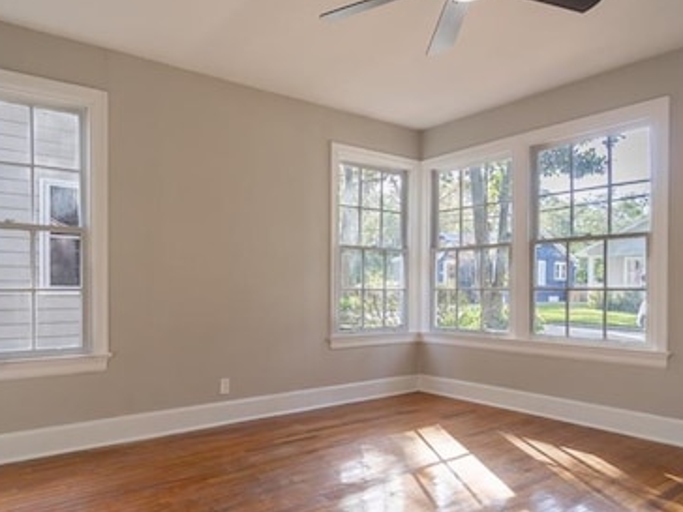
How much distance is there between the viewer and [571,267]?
4518 mm

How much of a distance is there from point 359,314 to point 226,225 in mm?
1728

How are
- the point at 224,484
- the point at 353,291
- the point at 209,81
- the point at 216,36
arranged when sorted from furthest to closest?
the point at 353,291
the point at 209,81
the point at 216,36
the point at 224,484

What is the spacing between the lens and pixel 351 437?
3.82 meters

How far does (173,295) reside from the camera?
154 inches

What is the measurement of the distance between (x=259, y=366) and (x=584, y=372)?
2667 mm

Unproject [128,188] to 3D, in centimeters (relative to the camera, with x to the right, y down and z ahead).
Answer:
(-157, -49, 368)

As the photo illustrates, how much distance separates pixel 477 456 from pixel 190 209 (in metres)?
2.75

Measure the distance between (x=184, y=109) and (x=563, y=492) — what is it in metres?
3.63

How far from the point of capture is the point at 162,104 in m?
3.87

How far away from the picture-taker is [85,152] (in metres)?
3.55

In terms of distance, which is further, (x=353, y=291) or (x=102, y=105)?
(x=353, y=291)

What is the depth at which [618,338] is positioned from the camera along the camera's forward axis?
422 cm

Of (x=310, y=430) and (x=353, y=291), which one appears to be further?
(x=353, y=291)

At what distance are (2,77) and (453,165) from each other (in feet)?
13.2

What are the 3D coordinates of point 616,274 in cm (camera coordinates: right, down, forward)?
(214, 15, 424)

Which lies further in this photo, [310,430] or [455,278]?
[455,278]

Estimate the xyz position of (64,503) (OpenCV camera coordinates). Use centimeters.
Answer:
(-145, 129, 257)

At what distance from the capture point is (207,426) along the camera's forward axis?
157 inches

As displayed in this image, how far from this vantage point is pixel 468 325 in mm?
5336

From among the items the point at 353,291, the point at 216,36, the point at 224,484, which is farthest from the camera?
the point at 353,291

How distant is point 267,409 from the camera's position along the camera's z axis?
14.3 feet

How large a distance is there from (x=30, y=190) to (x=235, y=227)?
153 centimetres
